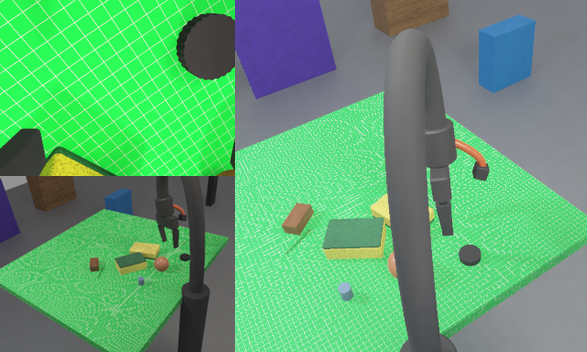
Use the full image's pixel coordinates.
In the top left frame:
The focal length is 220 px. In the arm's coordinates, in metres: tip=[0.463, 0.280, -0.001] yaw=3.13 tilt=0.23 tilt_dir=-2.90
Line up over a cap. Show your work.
Cap: at (210, 46)
Where the gripper would land: (123, 103)
Gap right in the image: about 0.052 m
Gap up in the image: about 0.039 m
Image right, in the arm's axes = (cos(yaw), sin(yaw)) = (cos(3.13), sin(3.13)) = (-1.000, 0.012)
Image up, in the arm's axes = (-sin(yaw), cos(yaw)) = (-0.012, -1.000)
Move = gap right * image right + gap up * image up = 0.052 * (-1.000, 0.012) + 0.039 * (-0.012, -1.000) = (-0.052, -0.038) m
Target = tip + move = (0.463, 0.280) + (-0.052, -0.038) = (0.411, 0.242) m
Distance to move = sqrt((-0.052)^2 + (-0.038)^2) = 0.064 m
Lined up before the move (within 0.02 m)? 0.064 >= 0.02, so no
